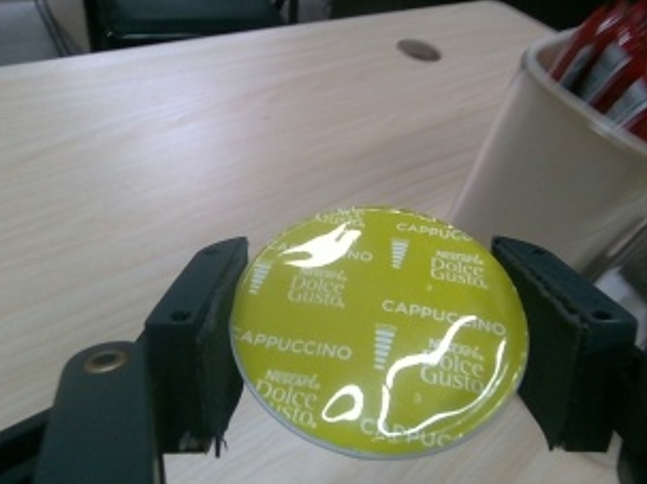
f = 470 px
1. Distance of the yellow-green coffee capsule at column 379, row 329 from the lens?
approximately 78 millimetres
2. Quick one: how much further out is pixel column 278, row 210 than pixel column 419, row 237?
approximately 210 millimetres
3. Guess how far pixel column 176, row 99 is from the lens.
approximately 358 millimetres
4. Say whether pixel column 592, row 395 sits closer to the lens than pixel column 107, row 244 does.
yes
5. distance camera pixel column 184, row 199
approximately 289 millimetres
